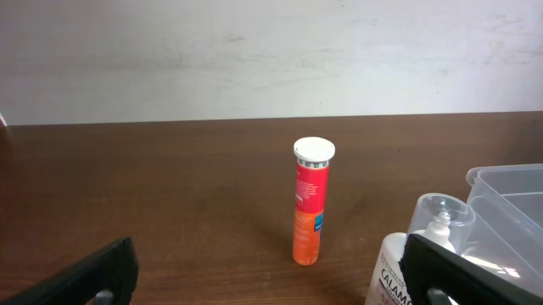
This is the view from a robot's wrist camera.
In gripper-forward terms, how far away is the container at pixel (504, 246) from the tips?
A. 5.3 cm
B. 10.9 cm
B
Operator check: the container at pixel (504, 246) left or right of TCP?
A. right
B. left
A
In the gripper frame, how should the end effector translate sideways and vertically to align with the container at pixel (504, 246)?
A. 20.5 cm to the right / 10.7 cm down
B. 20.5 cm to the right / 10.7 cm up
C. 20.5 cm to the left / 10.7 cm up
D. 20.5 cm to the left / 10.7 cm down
A
